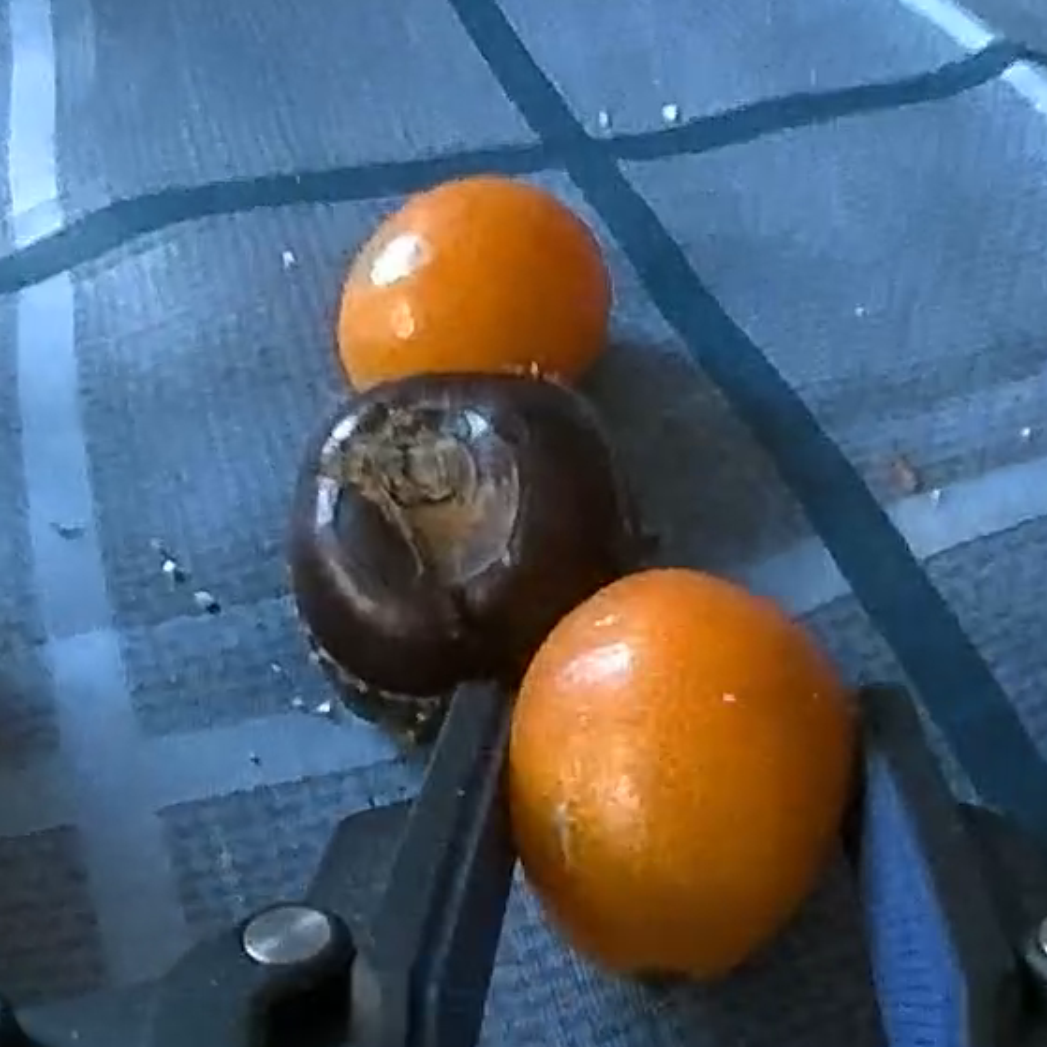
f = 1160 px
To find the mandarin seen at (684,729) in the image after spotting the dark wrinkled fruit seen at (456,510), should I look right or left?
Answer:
Right.
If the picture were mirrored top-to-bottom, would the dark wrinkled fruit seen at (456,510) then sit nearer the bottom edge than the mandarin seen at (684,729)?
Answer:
Yes.
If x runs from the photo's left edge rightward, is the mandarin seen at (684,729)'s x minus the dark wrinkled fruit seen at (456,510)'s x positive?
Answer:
Yes.
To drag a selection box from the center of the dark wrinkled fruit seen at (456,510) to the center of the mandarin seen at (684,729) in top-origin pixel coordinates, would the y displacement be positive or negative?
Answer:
Positive.
